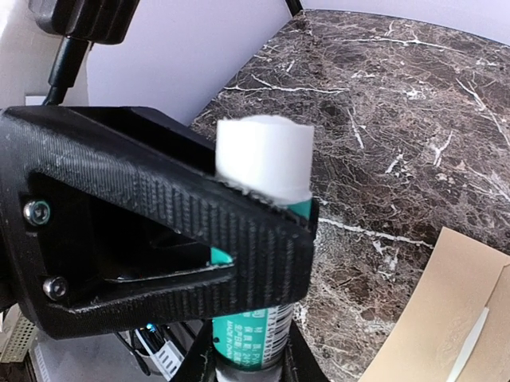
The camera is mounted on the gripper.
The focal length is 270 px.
To swap the places of the white cap seen at 264,151 and the envelope, which way in the image must the white cap seen at 264,151 move, right or left?
Answer: right
Which would be the incorrect pick if the instruction was 'take the one on the left in this view', the envelope or the white cap seen at 264,151?
Answer: the envelope
Suppose a radar at the camera lens pinged once. Would the echo off the envelope arrive after the echo off the white cap seen at 264,151?
Answer: yes
If fog creeps into the image from the bottom edge, which of the envelope or the white cap seen at 264,151 is swallowed first?
Answer: the envelope
